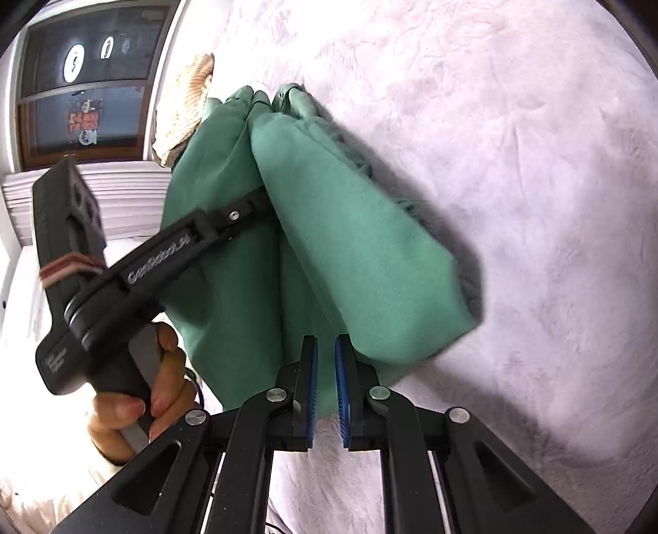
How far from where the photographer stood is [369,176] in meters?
0.12

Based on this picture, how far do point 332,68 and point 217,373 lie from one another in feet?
0.70

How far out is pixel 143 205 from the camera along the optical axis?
1737 millimetres

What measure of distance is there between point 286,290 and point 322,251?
0.161ft

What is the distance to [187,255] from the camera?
0.369ft

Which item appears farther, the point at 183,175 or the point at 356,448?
the point at 183,175

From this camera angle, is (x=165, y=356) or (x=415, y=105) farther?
(x=165, y=356)

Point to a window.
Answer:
[87,86]

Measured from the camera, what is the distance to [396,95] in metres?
0.10

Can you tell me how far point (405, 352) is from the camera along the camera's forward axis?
0.319 feet

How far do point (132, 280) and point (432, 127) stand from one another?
0.14 metres

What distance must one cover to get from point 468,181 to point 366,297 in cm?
6.2

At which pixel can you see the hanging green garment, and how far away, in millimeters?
(350, 243), 116 millimeters

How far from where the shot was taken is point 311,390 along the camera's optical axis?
8.5 centimetres

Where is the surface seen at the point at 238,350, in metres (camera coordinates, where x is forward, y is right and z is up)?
(0.143, -0.054, -0.050)

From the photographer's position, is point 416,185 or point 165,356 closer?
point 416,185

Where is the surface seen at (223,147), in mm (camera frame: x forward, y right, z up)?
(165, -76, 87)

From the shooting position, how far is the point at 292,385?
0.296 ft

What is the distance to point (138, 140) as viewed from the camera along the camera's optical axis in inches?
58.80
